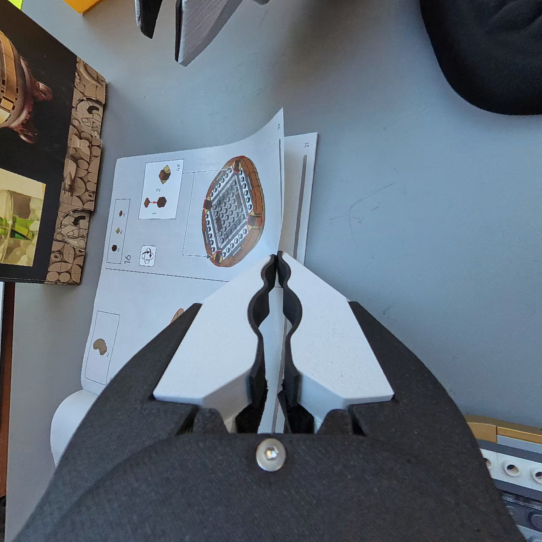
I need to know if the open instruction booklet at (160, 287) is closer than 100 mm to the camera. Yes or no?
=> No.
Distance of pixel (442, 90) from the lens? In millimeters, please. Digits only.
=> 132
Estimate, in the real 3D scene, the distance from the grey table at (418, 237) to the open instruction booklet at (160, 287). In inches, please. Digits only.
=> 6.8
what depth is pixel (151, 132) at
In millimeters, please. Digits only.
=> 215
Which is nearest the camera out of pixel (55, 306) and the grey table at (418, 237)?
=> grey table at (418, 237)
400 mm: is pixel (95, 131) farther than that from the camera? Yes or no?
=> No.
